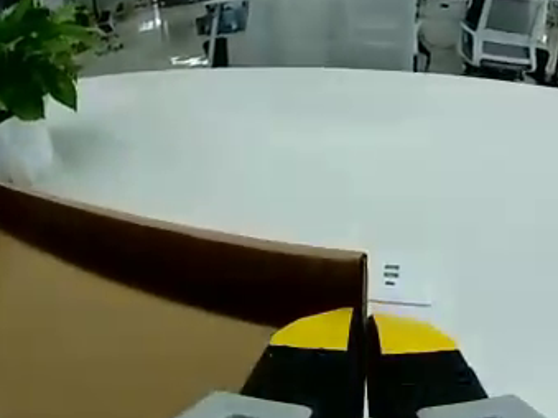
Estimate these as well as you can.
Operator: depth check: the point at (x=334, y=257) vs the point at (x=415, y=73), which is farther
Robot: The point at (x=415, y=73) is further.
Operator: Range to the point at (x=506, y=321) (cm)?
Robot: 24.3 centimetres.
Operator: Does the camera see the point at (x=520, y=132) at a greater distance than the point at (x=507, y=374)?
Robot: Yes
Operator: distance from camera to the point at (x=331, y=198) (cm)?
Robot: Its depth is about 41.0 centimetres.
Operator: Report the depth value at the point at (x=542, y=357). Measure in cm.
Robot: That's 20.6 centimetres.
